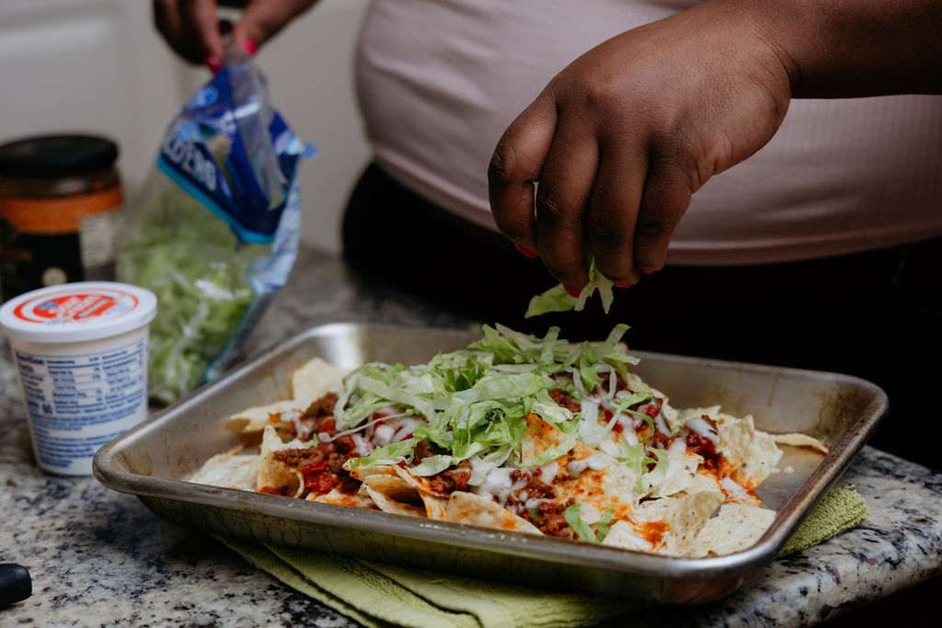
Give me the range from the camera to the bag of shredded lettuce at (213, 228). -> About 85.1 cm.
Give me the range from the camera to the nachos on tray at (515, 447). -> About 66.2 cm.
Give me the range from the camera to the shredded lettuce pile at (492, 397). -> About 68.1 cm.
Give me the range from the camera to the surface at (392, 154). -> About 89.9 cm.
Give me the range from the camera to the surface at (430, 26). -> About 86.2 cm.
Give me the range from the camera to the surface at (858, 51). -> About 60.5 cm.
